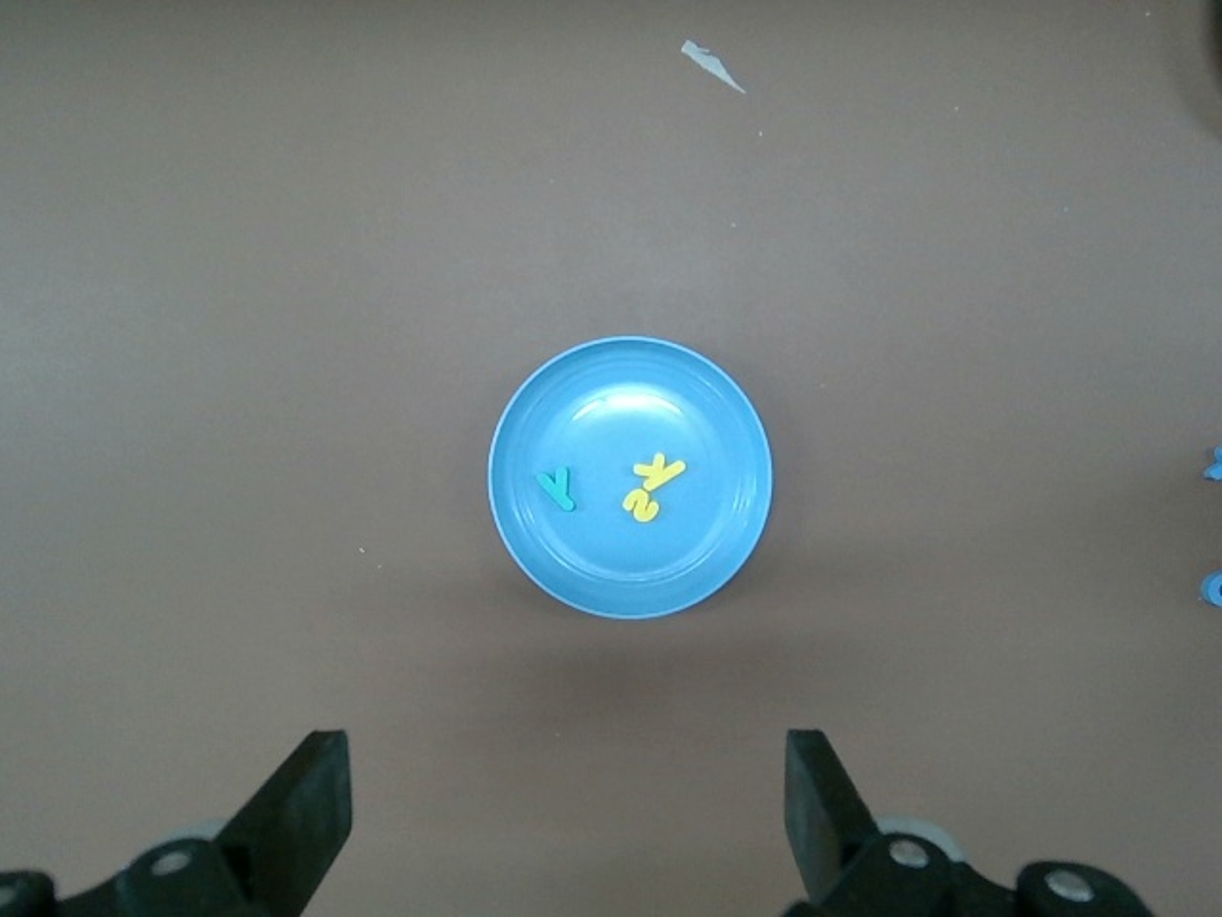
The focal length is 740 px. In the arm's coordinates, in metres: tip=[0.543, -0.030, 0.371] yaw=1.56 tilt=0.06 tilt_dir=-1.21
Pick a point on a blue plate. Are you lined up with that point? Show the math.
Blue plate: pixel (631, 459)
Where the gripper would land: (632, 496)
Error right in the picture: about -0.001 m
Error up in the picture: about 0.027 m
Picture right, in the arm's axes = (cos(yaw), sin(yaw)) = (cos(1.56), sin(1.56)) = (0.011, 1.000)
Picture up, in the arm's axes = (-sin(yaw), cos(yaw)) = (-1.000, 0.011)
Move = error right * picture right + error up * picture up = -0.001 * (0.011, 1.000) + 0.027 * (-1.000, 0.011) = (-0.027, -0.001) m
Target = tip + move = (0.543, -0.030) + (-0.027, -0.001) = (0.516, -0.031) m
Distance to move = sqrt((-0.027)^2 + (-0.001)^2) = 0.027 m
Lined up (within 0.02 m)? 0.027 >= 0.02, so no
